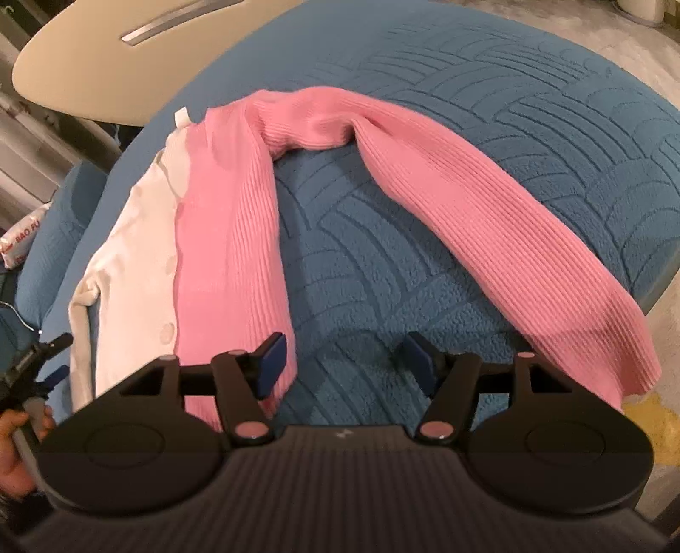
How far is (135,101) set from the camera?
2.538ft

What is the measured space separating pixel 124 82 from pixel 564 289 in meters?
1.22

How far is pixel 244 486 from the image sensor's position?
1.70 inches

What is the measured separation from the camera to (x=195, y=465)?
0.05 meters

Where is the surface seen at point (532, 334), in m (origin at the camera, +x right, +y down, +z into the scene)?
(0.076, 0.023, 0.115)

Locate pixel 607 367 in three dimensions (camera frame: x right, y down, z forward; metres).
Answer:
(0.109, 0.037, 0.097)

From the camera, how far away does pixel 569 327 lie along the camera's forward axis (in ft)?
0.35

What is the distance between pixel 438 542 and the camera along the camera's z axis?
3.2 centimetres

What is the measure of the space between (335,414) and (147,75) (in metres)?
1.16

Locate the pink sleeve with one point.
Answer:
(489, 230)

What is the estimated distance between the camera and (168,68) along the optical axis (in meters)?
0.75

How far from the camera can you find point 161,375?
0.08 m

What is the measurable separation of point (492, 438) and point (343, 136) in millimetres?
215

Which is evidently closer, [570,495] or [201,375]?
[570,495]

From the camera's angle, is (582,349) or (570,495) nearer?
(570,495)

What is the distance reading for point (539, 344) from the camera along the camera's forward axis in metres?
0.11

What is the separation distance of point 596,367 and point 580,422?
2.80 inches

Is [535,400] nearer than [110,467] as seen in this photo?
No
